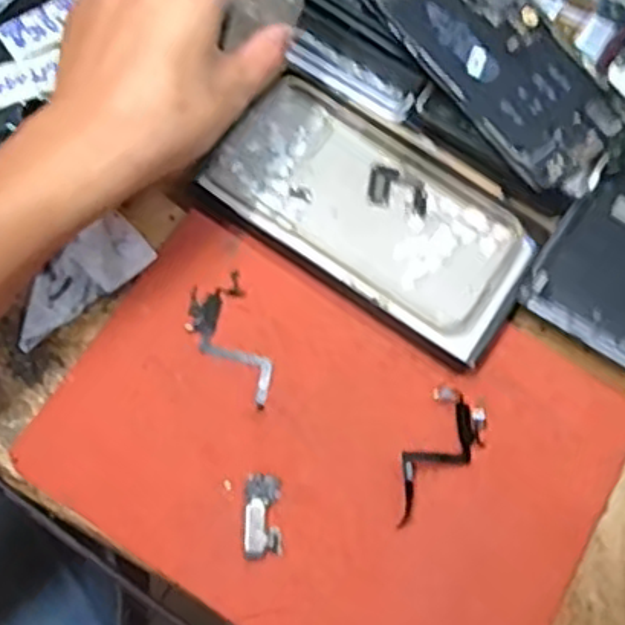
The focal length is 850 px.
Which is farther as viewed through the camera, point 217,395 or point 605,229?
point 605,229

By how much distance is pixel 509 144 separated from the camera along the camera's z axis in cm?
46.3

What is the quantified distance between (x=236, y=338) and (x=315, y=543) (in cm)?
10.7

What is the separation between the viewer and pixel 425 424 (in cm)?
43.1

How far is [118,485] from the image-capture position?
0.394m

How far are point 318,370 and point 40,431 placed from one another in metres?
0.141

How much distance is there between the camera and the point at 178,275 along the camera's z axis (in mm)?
435

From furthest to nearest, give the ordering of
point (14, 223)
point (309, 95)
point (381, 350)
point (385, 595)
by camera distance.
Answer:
point (309, 95)
point (381, 350)
point (385, 595)
point (14, 223)

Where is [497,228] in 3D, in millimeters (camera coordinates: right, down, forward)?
(98, -46, 479)

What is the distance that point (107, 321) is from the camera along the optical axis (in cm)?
42.1

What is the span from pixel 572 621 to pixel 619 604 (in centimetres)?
2.6

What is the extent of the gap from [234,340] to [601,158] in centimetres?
21.8

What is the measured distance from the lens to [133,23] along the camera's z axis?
0.356 m

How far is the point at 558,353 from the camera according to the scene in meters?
0.466

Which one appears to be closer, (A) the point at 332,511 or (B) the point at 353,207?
(A) the point at 332,511

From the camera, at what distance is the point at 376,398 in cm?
43.2

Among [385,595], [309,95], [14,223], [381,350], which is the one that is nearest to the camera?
[14,223]

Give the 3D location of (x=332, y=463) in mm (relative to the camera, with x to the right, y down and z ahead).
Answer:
(8, 73, 417)

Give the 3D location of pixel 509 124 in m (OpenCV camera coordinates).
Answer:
(0.101, -0.098, 0.464)

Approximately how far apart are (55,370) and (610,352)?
10.91 inches

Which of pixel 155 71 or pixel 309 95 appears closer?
pixel 155 71

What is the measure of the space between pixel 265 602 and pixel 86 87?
0.242m

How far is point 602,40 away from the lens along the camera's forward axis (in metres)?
0.501
